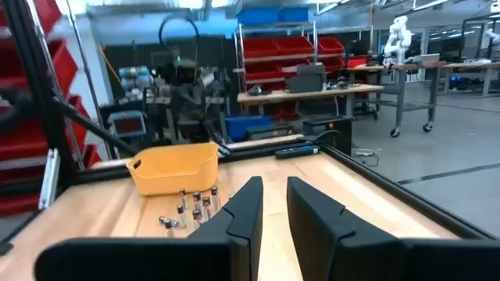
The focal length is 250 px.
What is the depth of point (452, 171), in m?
2.306
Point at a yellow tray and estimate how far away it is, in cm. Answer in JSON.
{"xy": [170, 168], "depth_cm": 63.6}
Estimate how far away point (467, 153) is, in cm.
266.8
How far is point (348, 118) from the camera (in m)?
2.487
